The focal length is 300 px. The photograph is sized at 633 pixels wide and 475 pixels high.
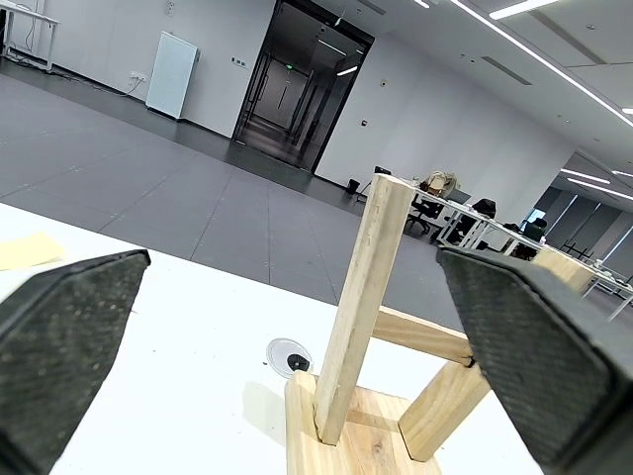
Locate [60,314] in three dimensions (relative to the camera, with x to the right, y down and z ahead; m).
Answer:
(-0.050, 0.014, 0.060)

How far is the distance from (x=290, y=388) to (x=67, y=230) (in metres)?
0.336

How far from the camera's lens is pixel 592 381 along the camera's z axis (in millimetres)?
46

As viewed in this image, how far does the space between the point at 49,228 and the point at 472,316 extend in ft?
1.513

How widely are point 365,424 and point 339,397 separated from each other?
95 millimetres

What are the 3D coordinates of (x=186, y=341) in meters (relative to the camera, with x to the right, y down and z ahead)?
(-0.127, 0.099, 0.311)

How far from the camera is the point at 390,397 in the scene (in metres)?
0.361

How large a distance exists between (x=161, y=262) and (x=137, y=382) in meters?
0.188

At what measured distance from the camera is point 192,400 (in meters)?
0.259

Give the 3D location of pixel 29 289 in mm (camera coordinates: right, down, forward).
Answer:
(-54, 8, 57)

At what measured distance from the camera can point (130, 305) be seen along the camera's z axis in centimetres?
8.6

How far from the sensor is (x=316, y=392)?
11.23 inches

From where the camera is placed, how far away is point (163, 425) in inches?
9.12

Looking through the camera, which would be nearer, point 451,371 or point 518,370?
point 518,370

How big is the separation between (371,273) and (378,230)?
0.099ft

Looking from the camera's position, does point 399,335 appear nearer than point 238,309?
Yes

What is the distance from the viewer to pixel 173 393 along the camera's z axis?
25.7 centimetres

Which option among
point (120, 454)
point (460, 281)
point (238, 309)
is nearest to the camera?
point (460, 281)

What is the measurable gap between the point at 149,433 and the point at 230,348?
0.114 metres

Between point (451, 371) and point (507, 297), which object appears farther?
point (451, 371)

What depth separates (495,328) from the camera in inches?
2.75

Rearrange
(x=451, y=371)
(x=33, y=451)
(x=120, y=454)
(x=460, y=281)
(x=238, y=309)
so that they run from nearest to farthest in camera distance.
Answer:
(x=33, y=451) → (x=460, y=281) → (x=120, y=454) → (x=451, y=371) → (x=238, y=309)

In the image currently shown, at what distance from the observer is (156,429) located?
8.92 inches
